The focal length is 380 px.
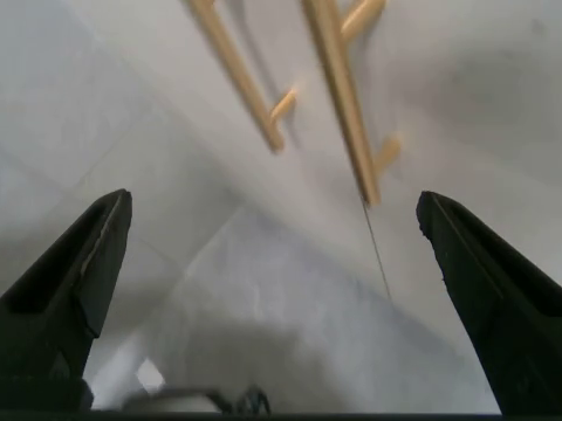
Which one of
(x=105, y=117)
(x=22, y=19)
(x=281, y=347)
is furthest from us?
(x=281, y=347)

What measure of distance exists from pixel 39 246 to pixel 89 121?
0.237 meters

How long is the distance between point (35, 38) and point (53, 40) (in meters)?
0.020

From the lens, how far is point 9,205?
1.757ft

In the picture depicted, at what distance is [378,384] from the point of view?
69.9 cm

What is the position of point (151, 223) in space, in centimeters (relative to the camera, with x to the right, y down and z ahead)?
(-26.5, 2.7, 76.4)

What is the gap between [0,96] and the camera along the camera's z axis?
45.1 cm

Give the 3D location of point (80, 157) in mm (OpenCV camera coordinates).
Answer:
(-312, -83, 572)

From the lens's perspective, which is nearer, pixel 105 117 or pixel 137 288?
pixel 105 117

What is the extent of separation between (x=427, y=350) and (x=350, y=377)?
144mm

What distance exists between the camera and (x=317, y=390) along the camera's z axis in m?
0.725

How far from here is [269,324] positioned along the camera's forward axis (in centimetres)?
80.8

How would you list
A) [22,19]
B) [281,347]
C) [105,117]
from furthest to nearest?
[281,347] > [105,117] > [22,19]

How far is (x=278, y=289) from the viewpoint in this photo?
835 mm

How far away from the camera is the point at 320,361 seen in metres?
0.746

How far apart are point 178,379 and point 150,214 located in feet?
1.202

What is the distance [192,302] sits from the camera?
2.913ft

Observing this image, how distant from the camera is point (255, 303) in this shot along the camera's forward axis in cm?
83.9

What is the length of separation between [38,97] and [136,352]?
24.59 inches

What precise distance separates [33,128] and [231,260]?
0.515 meters

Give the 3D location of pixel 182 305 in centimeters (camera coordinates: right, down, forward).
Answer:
(-23.5, 22.5, 89.2)

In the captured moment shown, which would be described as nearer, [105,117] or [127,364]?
[105,117]

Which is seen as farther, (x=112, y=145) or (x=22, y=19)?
(x=112, y=145)
